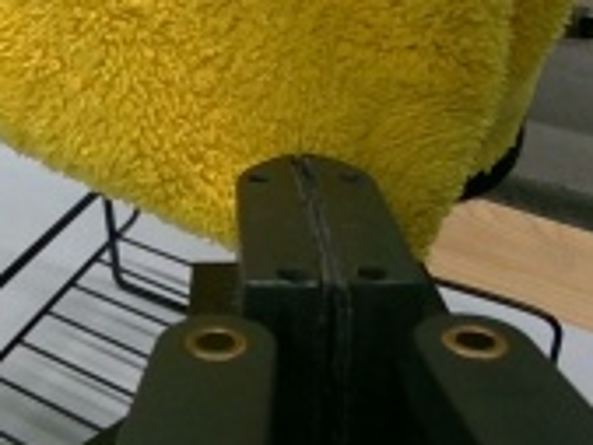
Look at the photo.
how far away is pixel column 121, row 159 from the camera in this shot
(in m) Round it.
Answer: 0.13
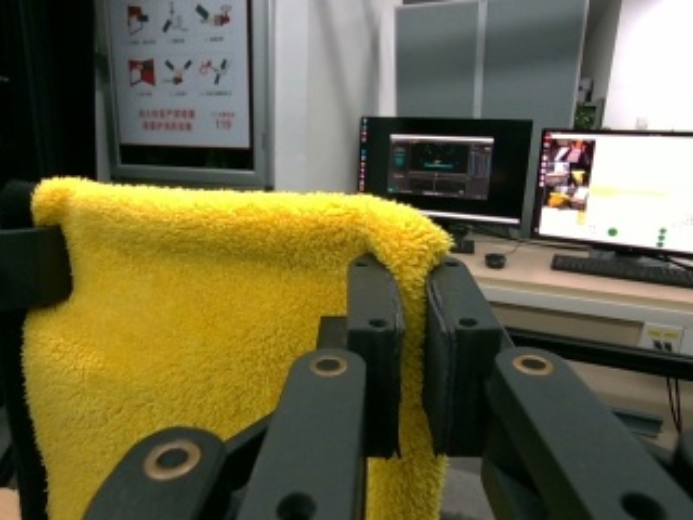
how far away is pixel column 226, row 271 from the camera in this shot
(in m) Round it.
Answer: 0.13
